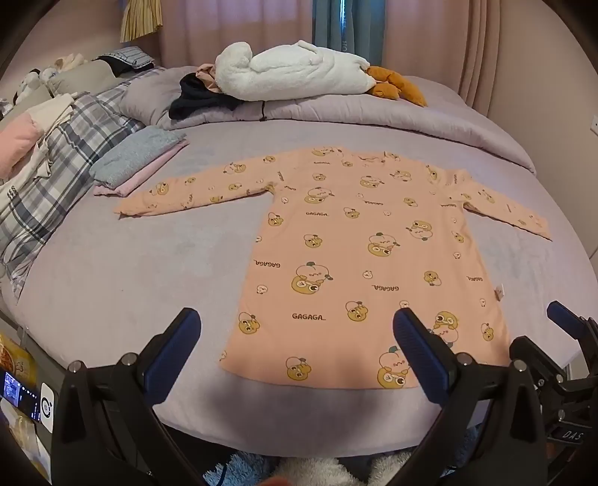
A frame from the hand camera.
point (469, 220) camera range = 0.330 m
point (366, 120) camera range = 0.561 m
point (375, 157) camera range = 0.448 m
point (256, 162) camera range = 0.435 m
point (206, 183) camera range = 0.397 m
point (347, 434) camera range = 0.151 m
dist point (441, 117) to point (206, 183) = 0.679 m
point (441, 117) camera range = 0.523 m
